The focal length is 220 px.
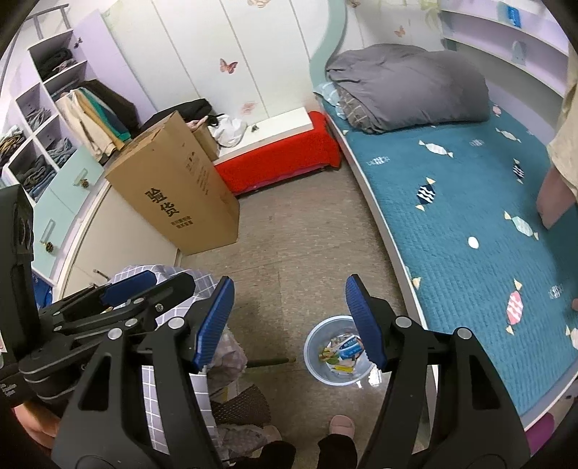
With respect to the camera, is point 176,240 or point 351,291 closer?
point 351,291

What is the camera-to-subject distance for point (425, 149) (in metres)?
0.801

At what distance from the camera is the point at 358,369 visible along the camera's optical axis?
0.675 metres

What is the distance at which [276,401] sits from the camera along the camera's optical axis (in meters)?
0.749

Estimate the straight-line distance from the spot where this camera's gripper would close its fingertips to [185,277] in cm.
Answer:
7.2

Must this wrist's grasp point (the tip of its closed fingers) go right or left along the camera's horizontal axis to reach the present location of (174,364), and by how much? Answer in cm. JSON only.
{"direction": "left", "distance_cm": 3.7}

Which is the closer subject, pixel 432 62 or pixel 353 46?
pixel 432 62

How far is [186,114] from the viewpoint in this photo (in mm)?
1151

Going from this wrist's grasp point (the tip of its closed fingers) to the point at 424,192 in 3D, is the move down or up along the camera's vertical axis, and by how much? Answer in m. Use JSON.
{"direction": "up", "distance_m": 0.141}

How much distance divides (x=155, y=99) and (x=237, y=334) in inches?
64.32

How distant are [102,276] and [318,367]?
1041 millimetres

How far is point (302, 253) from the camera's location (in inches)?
47.29

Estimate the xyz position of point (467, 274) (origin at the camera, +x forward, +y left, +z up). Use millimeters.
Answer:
(466, -495, -147)

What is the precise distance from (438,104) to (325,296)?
1078 mm

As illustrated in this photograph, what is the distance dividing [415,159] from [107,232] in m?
1.498

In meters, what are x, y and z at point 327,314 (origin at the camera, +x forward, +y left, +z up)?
(0.951, -0.170, -0.425)

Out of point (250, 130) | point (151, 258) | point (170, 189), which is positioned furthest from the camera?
point (250, 130)

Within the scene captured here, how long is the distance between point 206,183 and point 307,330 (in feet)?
3.073

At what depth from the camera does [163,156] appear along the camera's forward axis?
0.868 metres

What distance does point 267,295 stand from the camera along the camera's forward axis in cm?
110.9

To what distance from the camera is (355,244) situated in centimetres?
113.2

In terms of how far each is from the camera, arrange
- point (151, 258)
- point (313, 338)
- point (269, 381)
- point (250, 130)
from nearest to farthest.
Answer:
1. point (313, 338)
2. point (269, 381)
3. point (151, 258)
4. point (250, 130)

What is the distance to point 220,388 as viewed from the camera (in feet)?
1.421

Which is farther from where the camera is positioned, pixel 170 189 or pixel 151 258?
pixel 151 258

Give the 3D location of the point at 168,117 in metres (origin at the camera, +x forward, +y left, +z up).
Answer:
(0.942, 0.639, 0.545)

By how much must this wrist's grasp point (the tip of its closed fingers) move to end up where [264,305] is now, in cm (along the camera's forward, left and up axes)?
(94.8, 13.4, -38.7)

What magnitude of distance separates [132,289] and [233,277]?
3.726ft
